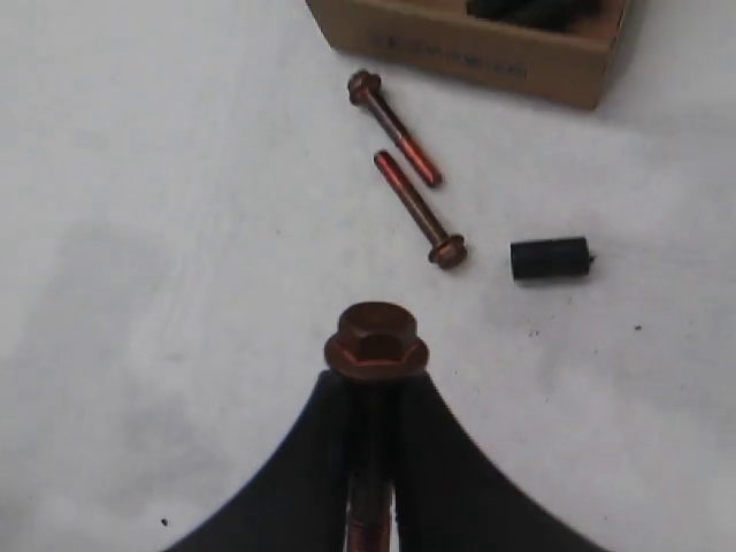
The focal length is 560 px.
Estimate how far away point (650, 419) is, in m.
0.25
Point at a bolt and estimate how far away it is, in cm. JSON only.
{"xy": [363, 85], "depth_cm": 30.7}
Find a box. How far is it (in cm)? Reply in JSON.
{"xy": [430, 35], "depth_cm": 26.9}
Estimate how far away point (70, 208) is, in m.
0.34
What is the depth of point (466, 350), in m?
0.28
